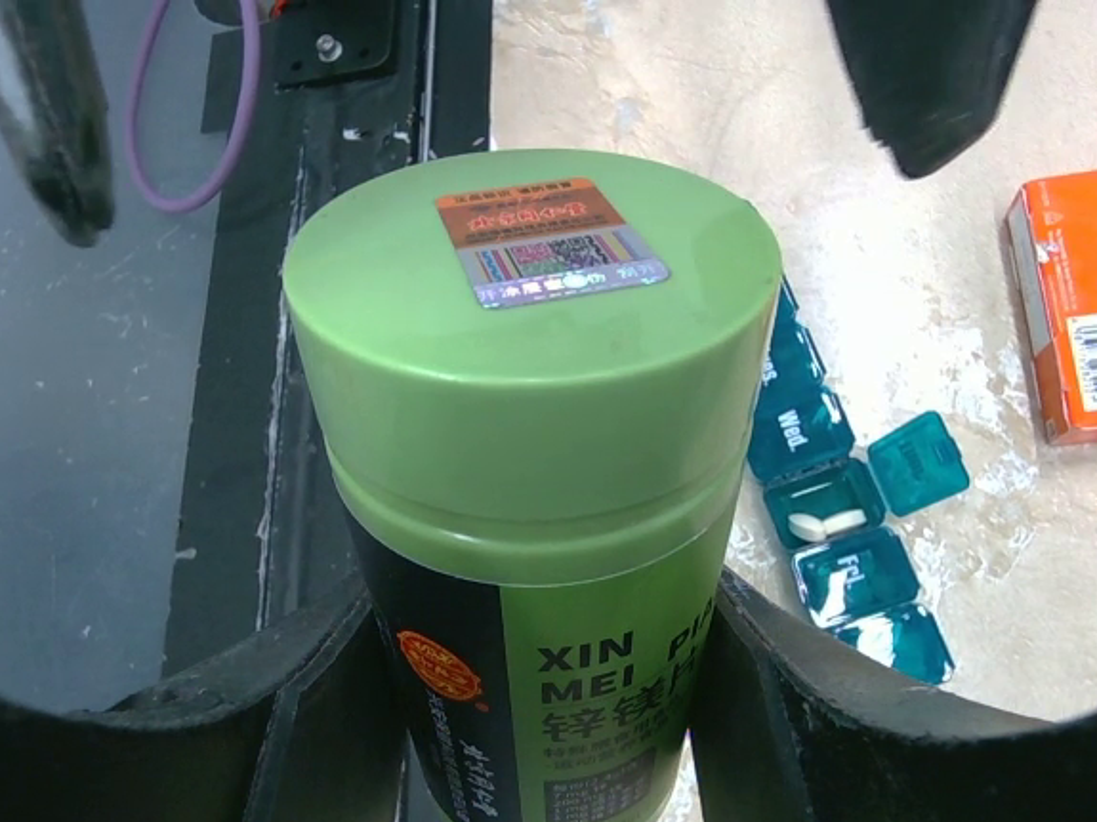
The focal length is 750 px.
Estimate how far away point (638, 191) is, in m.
0.084
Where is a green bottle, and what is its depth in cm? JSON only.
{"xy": [535, 325], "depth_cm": 6.4}
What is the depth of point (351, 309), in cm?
6.6
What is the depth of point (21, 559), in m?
0.379
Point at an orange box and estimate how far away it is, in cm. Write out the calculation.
Position in the image: (1078, 227)
Edge pixels: (1078, 174), (1078, 441)
Apparent size = 441 - 174 = 267 px
Physical size ≈ 10.0 cm
Distance from the camera = focal length × physical size / apparent size = 750 × 10.0 / 267 = 28.1 cm
